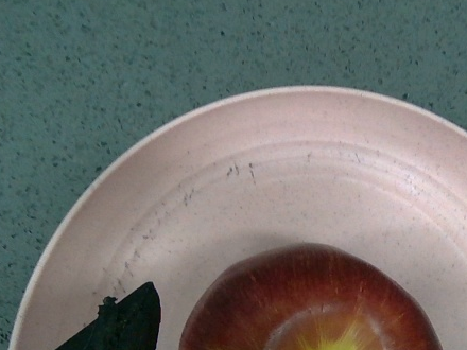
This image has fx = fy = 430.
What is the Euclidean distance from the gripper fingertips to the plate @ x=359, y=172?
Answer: ~0.110 m
